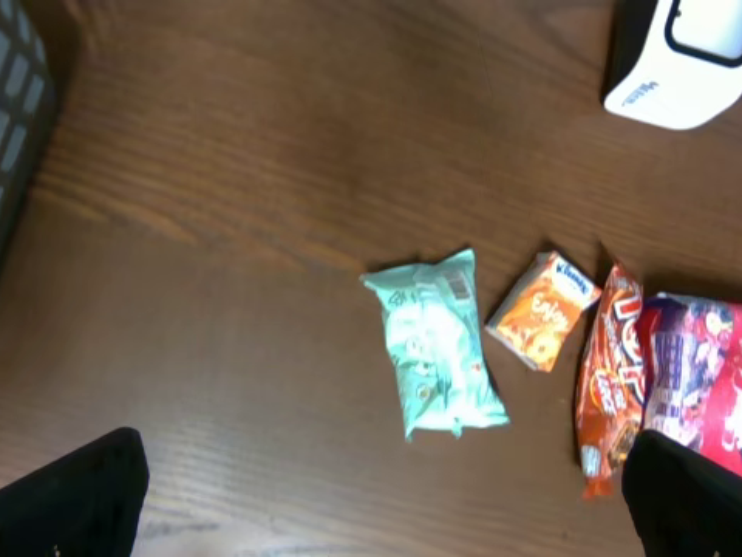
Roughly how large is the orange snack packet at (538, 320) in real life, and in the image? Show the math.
Real size ~ 7.4 cm
Edges: (515, 352), (576, 268)
Size in pixels = sqrt((576 - 515)**2 + (352 - 268)**2) = 104 px
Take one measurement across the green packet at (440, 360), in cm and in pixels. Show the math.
Real size ~ 12.5 cm
Edges: (417, 265), (459, 435)
Size in pixels = sqrt((459 - 417)**2 + (435 - 265)**2) = 175 px
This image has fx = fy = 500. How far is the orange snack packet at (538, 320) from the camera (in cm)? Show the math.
Distance = focal length * real size / size in pixels = 500 * 7.4 / 104 = 35.6 cm
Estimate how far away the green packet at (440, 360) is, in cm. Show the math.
Distance = focal length * real size / size in pixels = 500 * 12.5 / 175 = 35.7 cm
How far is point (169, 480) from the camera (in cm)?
33.4
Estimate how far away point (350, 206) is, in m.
0.368
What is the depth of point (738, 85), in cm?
35.8
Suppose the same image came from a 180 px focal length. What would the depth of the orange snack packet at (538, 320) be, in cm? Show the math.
Distance = focal length * real size / size in pixels = 180 * 7.4 / 104 = 12.8 cm
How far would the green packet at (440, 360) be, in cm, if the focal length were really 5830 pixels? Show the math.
Distance = focal length * real size / size in pixels = 5830 * 12.5 / 175 = 416.4 cm
